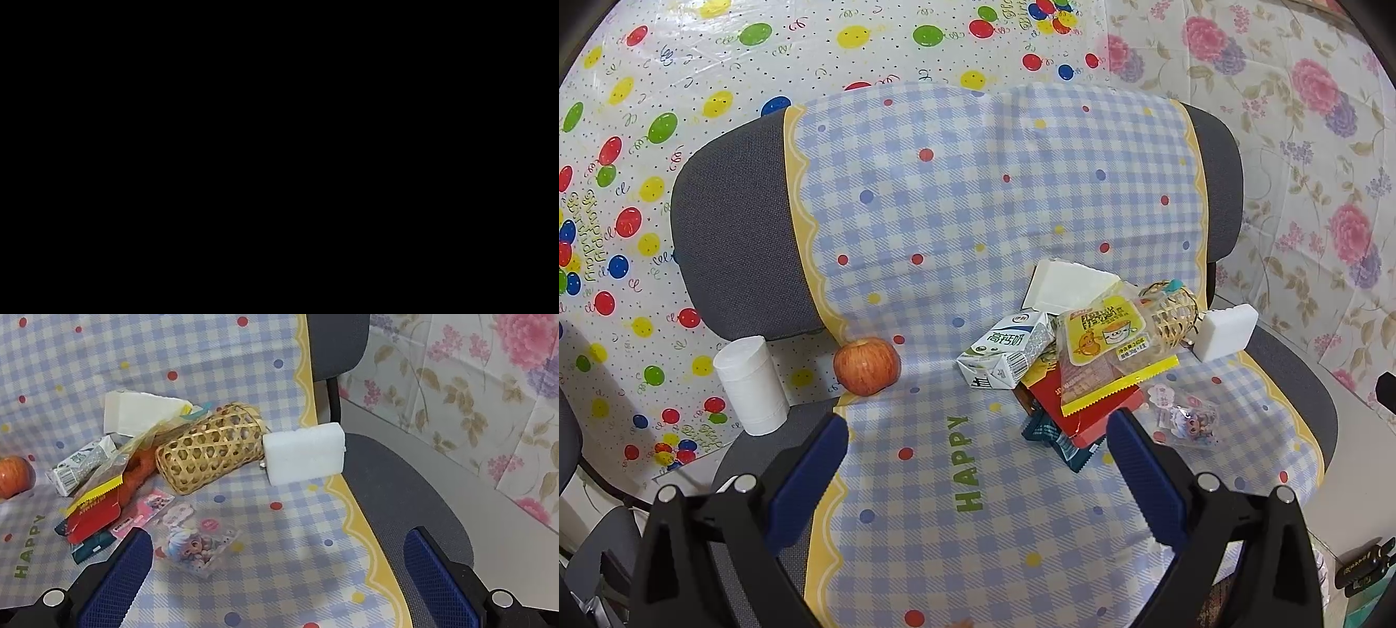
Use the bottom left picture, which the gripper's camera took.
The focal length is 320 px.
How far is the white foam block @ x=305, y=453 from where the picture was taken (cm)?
39.8 cm
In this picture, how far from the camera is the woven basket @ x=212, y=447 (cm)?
38.5 cm
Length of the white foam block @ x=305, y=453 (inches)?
4.1 in
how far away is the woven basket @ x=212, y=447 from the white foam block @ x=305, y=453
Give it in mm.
116 mm
